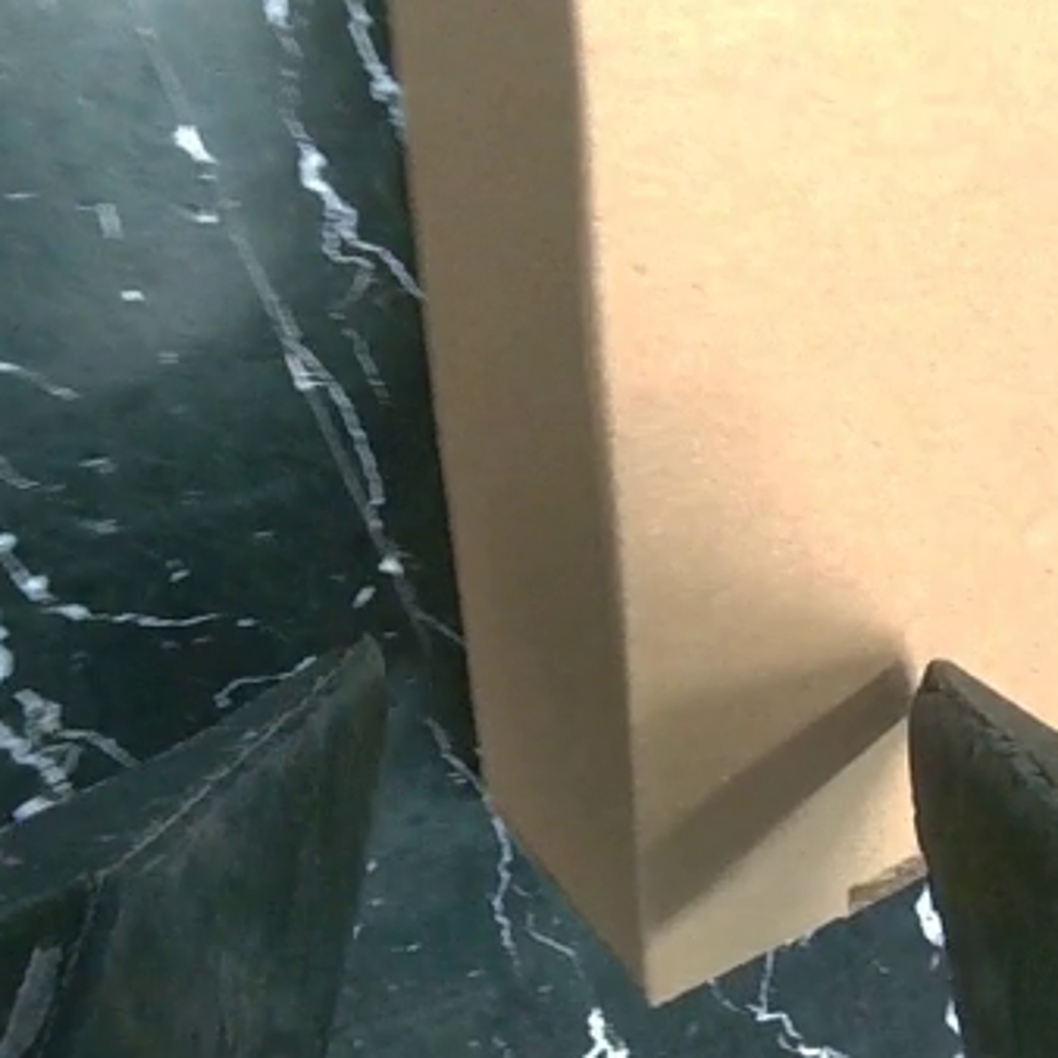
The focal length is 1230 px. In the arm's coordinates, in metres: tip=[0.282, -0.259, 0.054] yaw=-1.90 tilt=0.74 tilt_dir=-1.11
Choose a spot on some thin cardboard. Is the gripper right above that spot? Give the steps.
Thin cardboard: pixel (843, 101)
Where the gripper would land: (642, 689)
Offset right in the image ≈ 0.013 m
Offset up in the image ≈ 0.068 m
Image right, in the arm's axes = (cos(yaw), sin(yaw)) = (cos(-1.90), sin(-1.90)) = (-0.323, -0.946)
Image up, in the arm's axes = (-sin(yaw), cos(yaw)) = (0.946, -0.323)
Move = offset right * image right + offset up * image up = 0.013 * (-0.323, -0.946) + 0.068 * (0.946, -0.323) = (0.060, -0.034) m
New position = tip + move = (0.282, -0.259) + (0.060, -0.034) = (0.342, -0.293) m
Distance to move = sqrt(0.060^2 + (-0.034)^2) = 0.069 m
Lined up (within 0.02 m)? 0.069 >= 0.02, so no
